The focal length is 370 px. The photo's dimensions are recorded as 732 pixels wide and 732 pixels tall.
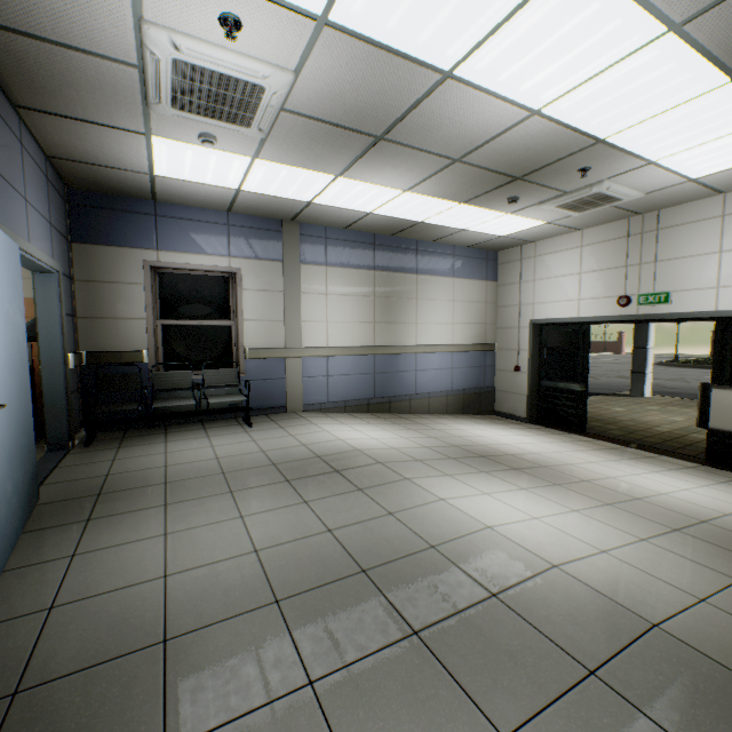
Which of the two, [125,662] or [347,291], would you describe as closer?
[125,662]

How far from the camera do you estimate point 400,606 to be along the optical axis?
183cm

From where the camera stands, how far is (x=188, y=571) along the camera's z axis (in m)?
2.11

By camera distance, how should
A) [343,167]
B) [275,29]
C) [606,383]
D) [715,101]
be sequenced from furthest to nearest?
[606,383], [343,167], [715,101], [275,29]

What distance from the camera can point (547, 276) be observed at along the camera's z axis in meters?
7.54

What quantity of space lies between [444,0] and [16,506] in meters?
4.09

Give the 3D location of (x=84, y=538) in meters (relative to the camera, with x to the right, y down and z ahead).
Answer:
(-1.90, 1.16, 2.46)

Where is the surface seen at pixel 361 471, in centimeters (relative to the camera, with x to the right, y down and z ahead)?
(-4, 105, 363)

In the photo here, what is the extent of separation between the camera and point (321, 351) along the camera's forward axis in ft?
21.8

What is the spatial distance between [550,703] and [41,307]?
5484mm

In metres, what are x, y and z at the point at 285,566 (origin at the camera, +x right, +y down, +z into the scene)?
(-0.47, 1.18, 2.14)

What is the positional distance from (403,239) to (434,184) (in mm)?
2616

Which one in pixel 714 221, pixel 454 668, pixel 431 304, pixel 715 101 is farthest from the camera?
pixel 431 304

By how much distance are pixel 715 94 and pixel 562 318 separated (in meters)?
4.58

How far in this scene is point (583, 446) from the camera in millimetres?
5965

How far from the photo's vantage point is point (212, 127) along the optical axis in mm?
3420

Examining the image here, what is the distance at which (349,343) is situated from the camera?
6945mm

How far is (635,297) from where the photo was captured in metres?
6.13

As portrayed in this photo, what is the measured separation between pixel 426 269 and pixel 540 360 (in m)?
3.21

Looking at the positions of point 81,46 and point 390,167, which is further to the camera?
point 390,167

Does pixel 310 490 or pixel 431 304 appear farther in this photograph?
pixel 431 304

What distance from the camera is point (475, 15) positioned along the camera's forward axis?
2.23 m

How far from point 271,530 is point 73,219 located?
5.05 metres
